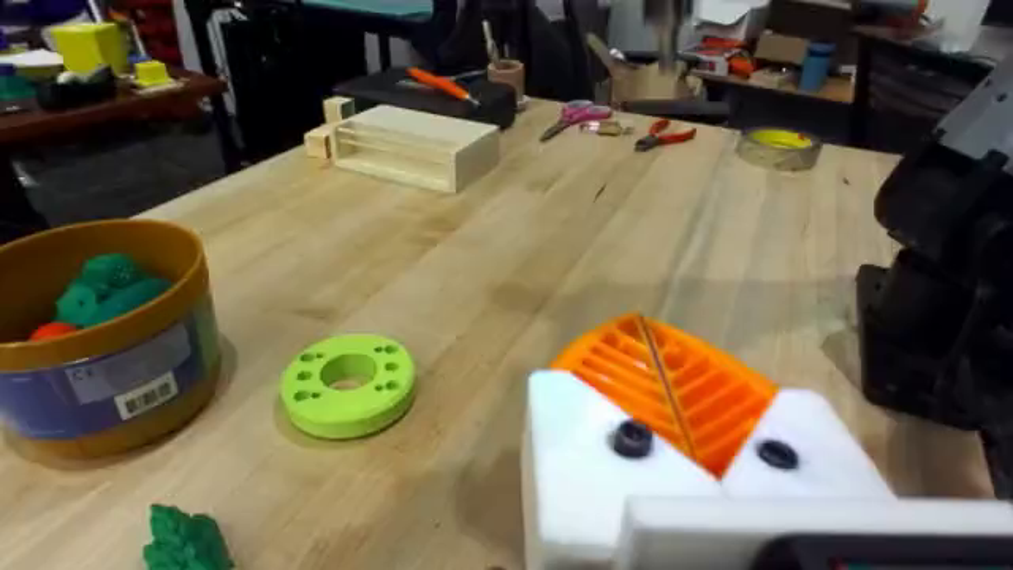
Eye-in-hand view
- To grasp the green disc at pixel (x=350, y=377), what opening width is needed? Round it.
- 9 cm
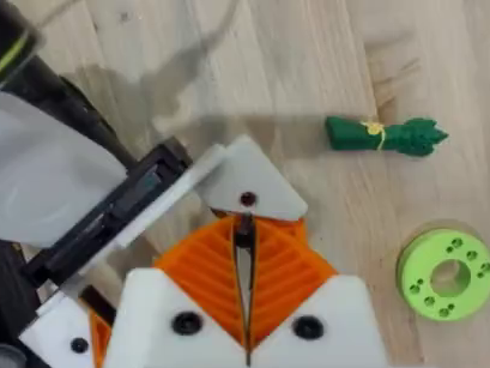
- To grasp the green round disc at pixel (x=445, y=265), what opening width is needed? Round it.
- 9 cm
